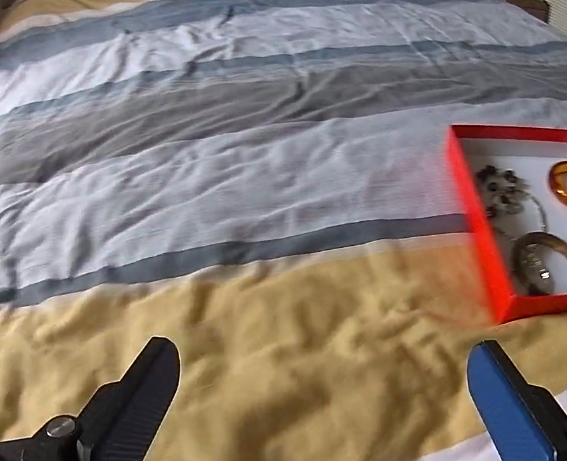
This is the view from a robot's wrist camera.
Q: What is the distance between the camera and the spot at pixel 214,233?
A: 34.6cm
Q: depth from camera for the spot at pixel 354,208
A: 35.7cm
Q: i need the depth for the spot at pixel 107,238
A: 35.6cm
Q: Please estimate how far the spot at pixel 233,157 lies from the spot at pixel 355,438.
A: 30.7cm
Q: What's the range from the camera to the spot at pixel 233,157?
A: 42.9cm
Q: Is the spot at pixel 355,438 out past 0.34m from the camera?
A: no
